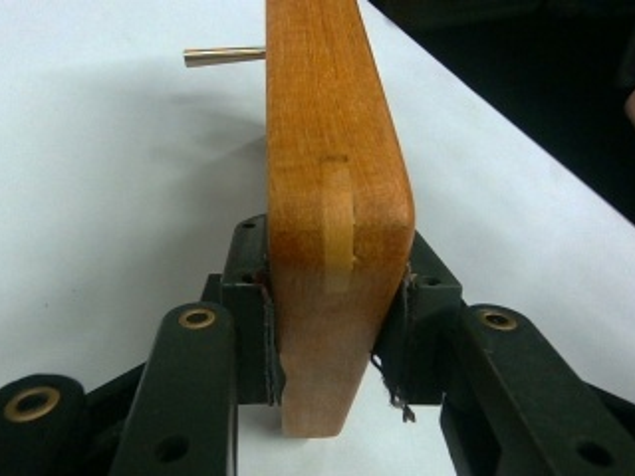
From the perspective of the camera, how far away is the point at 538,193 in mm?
353

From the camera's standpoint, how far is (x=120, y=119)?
0.205 metres

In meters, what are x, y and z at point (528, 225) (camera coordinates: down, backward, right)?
(-0.009, -0.316, 0.148)

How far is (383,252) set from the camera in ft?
0.223

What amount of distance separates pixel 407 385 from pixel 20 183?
0.541 ft

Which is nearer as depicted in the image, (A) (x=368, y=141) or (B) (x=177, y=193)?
(A) (x=368, y=141)

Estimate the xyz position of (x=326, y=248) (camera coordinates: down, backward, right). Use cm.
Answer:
(0.2, -6.6, 0.1)

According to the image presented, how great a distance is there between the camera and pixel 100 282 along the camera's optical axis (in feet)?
0.507

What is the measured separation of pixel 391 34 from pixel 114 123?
0.310 meters

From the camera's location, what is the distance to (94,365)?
138 millimetres

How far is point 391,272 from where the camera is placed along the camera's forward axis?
0.071 metres

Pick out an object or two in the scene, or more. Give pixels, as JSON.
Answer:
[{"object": "short metal pin", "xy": [223, 56]}]

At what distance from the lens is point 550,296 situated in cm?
27.5

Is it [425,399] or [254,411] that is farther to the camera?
[254,411]

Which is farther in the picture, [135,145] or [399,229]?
[135,145]

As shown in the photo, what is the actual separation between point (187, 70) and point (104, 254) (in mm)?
140

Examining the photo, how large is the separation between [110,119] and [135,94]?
26 millimetres

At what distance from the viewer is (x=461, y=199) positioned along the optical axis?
0.299 meters
